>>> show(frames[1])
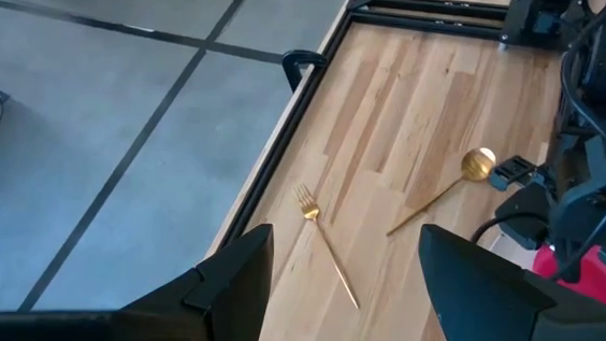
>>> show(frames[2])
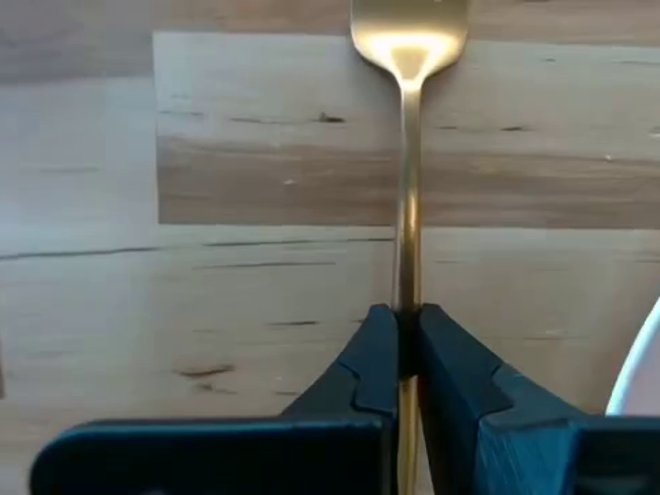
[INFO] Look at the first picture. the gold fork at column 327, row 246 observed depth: 0.56 m
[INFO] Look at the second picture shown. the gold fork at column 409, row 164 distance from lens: 0.11 m
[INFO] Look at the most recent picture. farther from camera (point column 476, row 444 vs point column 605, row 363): point column 605, row 363
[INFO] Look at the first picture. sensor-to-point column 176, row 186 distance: 1.85 m
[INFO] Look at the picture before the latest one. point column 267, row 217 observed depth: 0.61 m
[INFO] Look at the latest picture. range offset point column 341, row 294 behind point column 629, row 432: 0.08 m
